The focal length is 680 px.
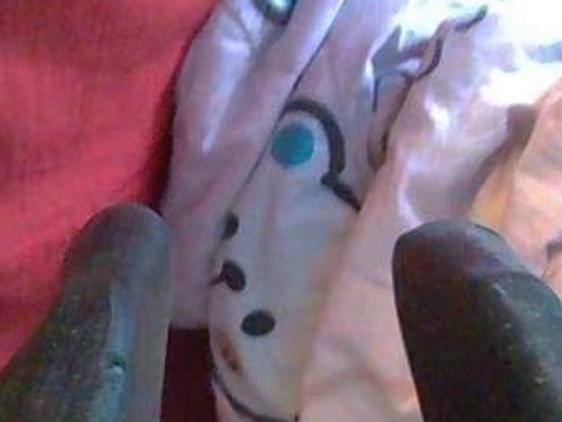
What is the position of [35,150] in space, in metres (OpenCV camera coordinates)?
(-0.105, -0.025, 0.284)

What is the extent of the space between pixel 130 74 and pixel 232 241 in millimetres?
126

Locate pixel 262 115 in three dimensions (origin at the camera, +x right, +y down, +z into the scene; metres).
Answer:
(-0.011, -0.054, 0.388)

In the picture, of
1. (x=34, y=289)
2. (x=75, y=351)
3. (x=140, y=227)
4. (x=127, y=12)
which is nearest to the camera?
(x=75, y=351)

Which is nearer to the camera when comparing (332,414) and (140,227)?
(140,227)

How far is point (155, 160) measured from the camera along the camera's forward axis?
15.35 inches

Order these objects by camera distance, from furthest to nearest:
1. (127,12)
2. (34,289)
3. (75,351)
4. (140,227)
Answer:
(34,289) → (127,12) → (140,227) → (75,351)

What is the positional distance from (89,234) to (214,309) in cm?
33.2

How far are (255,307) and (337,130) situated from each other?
0.115 meters

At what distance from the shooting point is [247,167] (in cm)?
39.2

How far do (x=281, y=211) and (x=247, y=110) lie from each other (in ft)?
0.198

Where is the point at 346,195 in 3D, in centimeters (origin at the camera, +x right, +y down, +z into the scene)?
(3.5, -0.8, 38.1)

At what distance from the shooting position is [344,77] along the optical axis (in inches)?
15.23

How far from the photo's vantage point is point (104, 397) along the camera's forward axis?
6.1cm

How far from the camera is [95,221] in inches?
3.92

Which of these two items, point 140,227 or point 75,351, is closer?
point 75,351

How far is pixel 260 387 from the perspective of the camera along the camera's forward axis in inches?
16.03

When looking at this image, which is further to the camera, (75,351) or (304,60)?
(304,60)

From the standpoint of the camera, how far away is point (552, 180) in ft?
0.994

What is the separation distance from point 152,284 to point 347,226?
0.298 m

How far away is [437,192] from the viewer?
1.112ft

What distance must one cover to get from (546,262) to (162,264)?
0.775ft

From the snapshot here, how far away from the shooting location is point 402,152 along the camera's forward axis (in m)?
0.350
